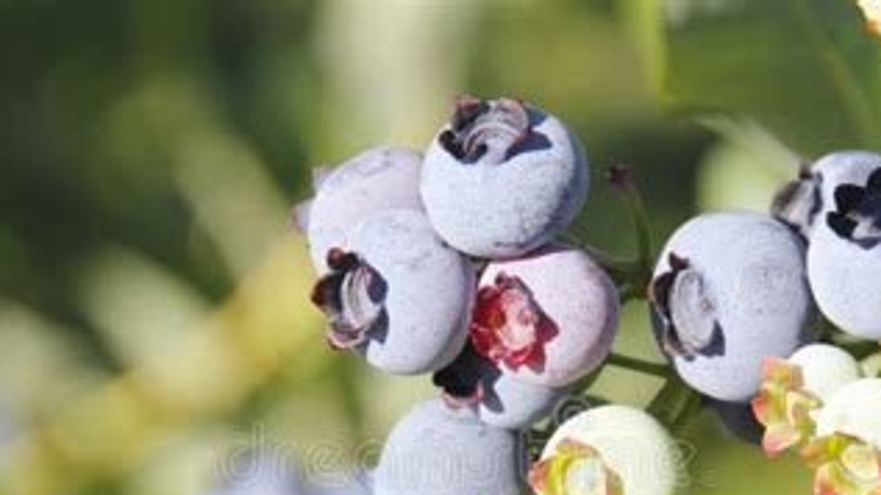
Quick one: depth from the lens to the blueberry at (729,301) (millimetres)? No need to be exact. 250 mm
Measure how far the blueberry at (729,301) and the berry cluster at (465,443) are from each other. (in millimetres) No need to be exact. 24 mm
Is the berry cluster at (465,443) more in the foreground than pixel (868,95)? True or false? True
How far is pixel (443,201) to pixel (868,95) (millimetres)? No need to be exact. 81 mm
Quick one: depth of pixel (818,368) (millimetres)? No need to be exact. 250 mm
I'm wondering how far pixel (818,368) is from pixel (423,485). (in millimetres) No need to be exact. 32 mm
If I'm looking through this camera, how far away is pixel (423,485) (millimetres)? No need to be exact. 255 mm
